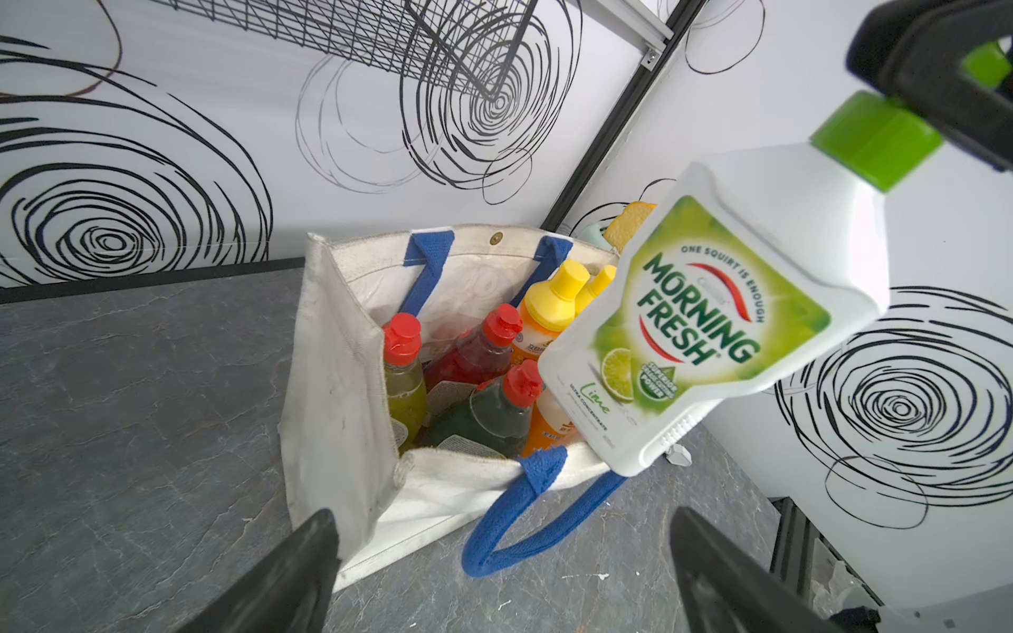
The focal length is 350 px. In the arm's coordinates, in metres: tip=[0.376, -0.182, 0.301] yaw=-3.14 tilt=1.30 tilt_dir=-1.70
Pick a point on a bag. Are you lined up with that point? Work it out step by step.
Bag: at (374, 280)
Where the gripper would land if lowered vertically: below the picture
Error right in the picture ≈ -0.058 m
Error up in the picture ≈ 0.164 m
Picture right, in the arm's axes = (cos(yaw), sin(yaw)) = (cos(-3.14), sin(-3.14)) = (-1.000, -0.002)
Picture up, in the arm's axes = (-sin(yaw), cos(yaw)) = (0.002, -1.000)
Move = error right · picture right + error up · picture up = -0.058 · (-1.000, -0.002) + 0.164 · (0.002, -1.000) = (0.058, -0.164) m
Goal = tip + move = (0.376, -0.182) + (0.058, -0.164) = (0.434, -0.346) m
Length of the move = √(0.058² + (-0.164)²) = 0.174 m
Lined up (within 0.02 m)? 0.174 ≥ 0.02, so no
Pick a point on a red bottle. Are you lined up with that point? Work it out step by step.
Red bottle: at (476, 361)
Where the gripper would land if lowered vertically: below the picture
Error right in the picture ≈ 0.041 m
Error up in the picture ≈ 0.168 m
Picture right, in the arm's axes = (cos(yaw), sin(yaw)) = (cos(-3.14), sin(-3.14)) = (-1.000, -0.002)
Picture up, in the arm's axes = (-sin(yaw), cos(yaw)) = (0.002, -1.000)
Move = error right · picture right + error up · picture up = 0.041 · (-1.000, -0.002) + 0.168 · (0.002, -1.000) = (-0.041, -0.168) m
Goal = tip + move = (0.376, -0.182) + (-0.041, -0.168) = (0.335, -0.350) m
Length of the move = √((-0.041)² + (-0.168)²) = 0.173 m
Lined up (within 0.02 m)? 0.173 ≥ 0.02, so no
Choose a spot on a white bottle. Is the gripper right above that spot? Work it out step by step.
White bottle: at (751, 278)
Where the gripper would land if lowered vertically: below the picture
Error right in the picture ≈ 0.080 m
Error up in the picture ≈ 0.078 m
Picture right, in the arm's axes = (cos(yaw), sin(yaw)) = (cos(-3.14), sin(-3.14)) = (-1.000, -0.002)
Picture up, in the arm's axes = (-sin(yaw), cos(yaw)) = (0.002, -1.000)
Move = error right · picture right + error up · picture up = 0.080 · (-1.000, -0.002) + 0.078 · (0.002, -1.000) = (-0.080, -0.078) m
Goal = tip + move = (0.376, -0.182) + (-0.080, -0.078) = (0.296, -0.260) m
Length of the move = √((-0.080)² + (-0.078)²) = 0.112 m
Lined up (within 0.02 m)? 0.112 ≥ 0.02, so no
